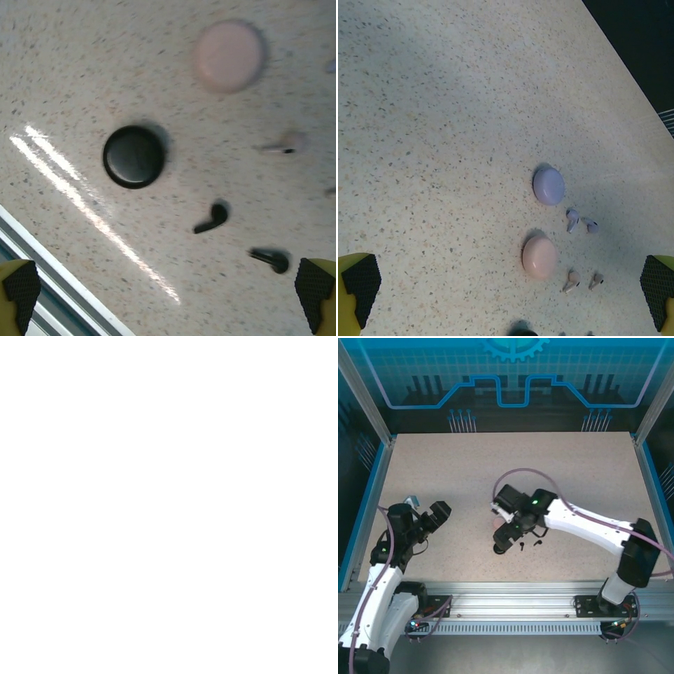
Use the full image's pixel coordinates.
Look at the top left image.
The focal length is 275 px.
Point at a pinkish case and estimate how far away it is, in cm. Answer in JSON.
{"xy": [228, 55], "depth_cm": 19.1}
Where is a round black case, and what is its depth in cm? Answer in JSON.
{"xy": [134, 155], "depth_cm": 20.7}
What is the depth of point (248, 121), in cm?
21.5
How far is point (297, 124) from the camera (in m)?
0.213
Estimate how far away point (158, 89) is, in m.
0.215
